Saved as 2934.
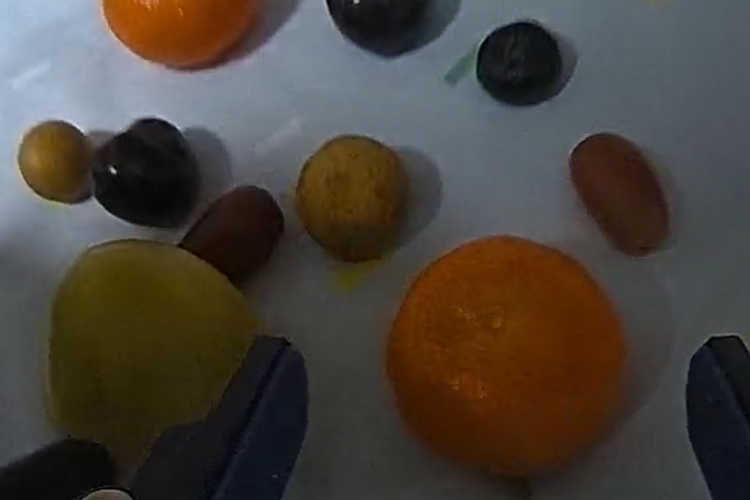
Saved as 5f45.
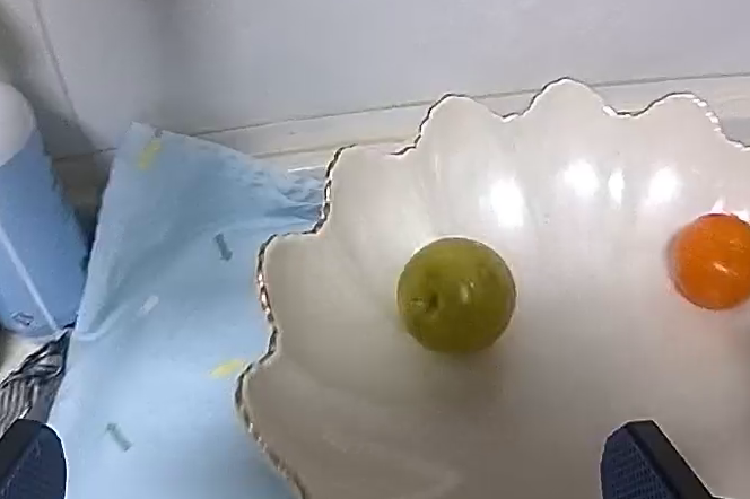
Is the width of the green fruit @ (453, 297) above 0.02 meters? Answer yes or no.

yes

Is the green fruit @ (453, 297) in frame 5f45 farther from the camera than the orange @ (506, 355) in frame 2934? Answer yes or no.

yes

